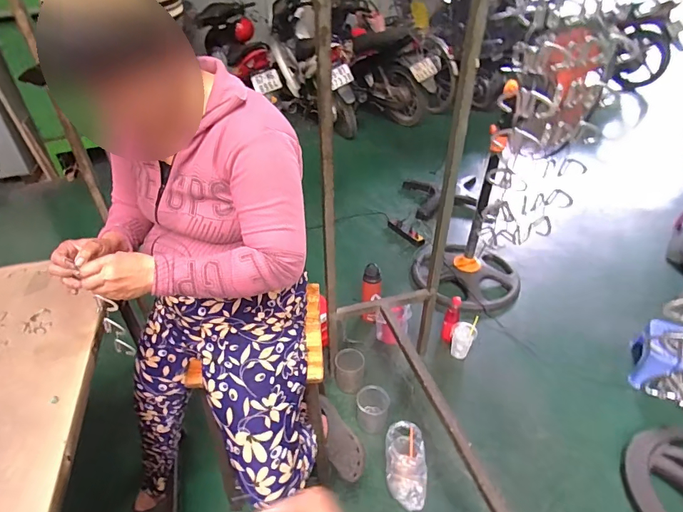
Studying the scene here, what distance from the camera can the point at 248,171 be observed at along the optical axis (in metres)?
0.624

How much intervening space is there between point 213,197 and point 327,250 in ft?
2.000

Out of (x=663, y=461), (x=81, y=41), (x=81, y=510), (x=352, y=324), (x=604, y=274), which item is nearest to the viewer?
(x=81, y=41)

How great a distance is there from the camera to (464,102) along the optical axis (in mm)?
1106

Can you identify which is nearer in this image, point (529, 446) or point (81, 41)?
point (81, 41)

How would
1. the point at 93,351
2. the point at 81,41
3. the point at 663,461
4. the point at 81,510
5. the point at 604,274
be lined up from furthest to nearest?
the point at 604,274 → the point at 663,461 → the point at 81,510 → the point at 93,351 → the point at 81,41

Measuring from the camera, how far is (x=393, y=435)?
4.479 feet

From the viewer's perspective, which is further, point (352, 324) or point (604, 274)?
point (604, 274)

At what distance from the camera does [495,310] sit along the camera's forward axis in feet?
6.611

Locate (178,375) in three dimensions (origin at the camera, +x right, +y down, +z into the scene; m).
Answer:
(-0.378, 0.277, 0.894)

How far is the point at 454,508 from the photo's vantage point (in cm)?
126.8

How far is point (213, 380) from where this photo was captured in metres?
0.755

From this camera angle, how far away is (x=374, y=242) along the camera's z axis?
2493 millimetres

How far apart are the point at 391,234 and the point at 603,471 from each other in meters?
1.489

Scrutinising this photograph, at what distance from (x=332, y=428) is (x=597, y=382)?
3.505ft

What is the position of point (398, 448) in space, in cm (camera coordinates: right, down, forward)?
(17.7, 62.1, 132.3)

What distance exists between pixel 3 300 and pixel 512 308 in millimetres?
1943

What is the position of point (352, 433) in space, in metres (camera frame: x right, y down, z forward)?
(0.025, 0.487, 1.110)

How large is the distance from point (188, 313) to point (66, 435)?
28.4 centimetres

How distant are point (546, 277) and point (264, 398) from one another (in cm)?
187.9

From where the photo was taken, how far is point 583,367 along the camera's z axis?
1630 mm

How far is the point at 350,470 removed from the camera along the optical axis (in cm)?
108.7

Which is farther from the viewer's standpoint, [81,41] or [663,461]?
[663,461]
